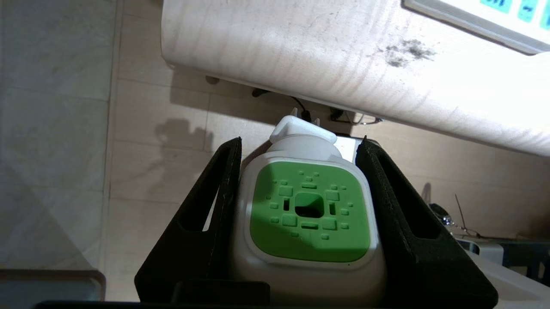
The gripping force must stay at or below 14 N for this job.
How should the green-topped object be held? Firmly, by its white sides
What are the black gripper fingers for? They are used to grasp and hold objects.
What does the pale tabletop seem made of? Light wood or wood laminate
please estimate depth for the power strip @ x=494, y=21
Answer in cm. 25.6cm
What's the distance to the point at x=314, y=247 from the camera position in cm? 7.3cm
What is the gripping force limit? 14 N
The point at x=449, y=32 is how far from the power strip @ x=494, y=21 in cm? 3.6cm
